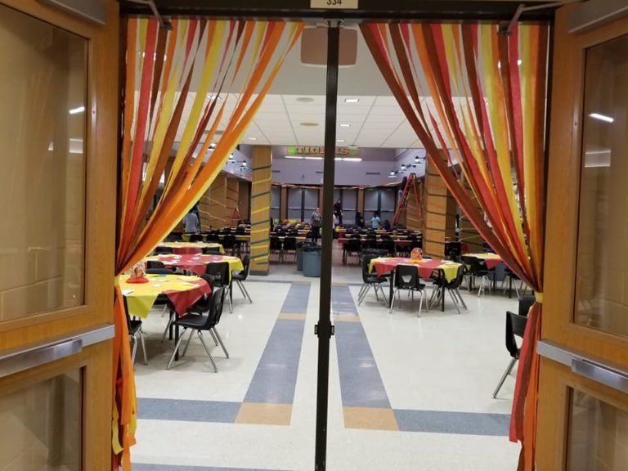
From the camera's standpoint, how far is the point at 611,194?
221 centimetres

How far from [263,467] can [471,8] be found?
114 inches

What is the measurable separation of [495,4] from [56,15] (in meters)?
2.09

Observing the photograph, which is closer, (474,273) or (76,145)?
(76,145)

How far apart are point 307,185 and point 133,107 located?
71.4 ft

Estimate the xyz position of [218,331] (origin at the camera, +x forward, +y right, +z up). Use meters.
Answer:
(5.91, -1.26, -1.27)

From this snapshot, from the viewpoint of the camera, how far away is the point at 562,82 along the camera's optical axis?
7.25 ft

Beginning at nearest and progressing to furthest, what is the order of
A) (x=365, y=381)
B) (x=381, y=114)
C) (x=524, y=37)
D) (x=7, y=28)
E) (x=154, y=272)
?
(x=7, y=28) → (x=524, y=37) → (x=365, y=381) → (x=154, y=272) → (x=381, y=114)

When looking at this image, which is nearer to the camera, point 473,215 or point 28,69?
point 28,69

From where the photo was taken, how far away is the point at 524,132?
8.05 ft

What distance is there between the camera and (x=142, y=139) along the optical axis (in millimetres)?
2469

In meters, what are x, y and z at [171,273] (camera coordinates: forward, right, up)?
(6.32, -2.01, -0.54)

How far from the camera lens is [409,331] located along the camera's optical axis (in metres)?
6.20

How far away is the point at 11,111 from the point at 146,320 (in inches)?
193

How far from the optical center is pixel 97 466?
2.32m

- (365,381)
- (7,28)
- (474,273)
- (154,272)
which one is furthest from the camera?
(474,273)

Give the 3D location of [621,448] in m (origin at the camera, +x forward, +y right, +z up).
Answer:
(2.16, 1.48, -1.03)

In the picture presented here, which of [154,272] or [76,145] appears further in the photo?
[154,272]

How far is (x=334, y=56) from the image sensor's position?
241 cm

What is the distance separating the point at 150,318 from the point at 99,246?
15.3 feet

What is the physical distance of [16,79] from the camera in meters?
2.09

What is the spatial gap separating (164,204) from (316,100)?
4.41 m

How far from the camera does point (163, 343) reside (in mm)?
5395
